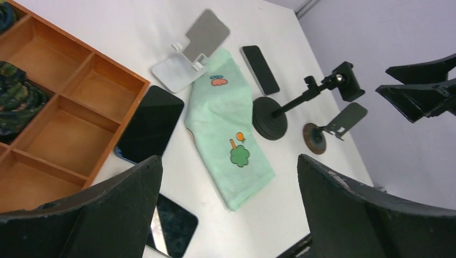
The z-distance from the camera to the phone at (258, 67) is 61.5 cm.
Taking its longest dimension, the cloth at (219, 115) measures about 25.9 cm.
Looking at the cloth at (219, 115) and the wooden tray, what sits nearer the lens is the wooden tray.
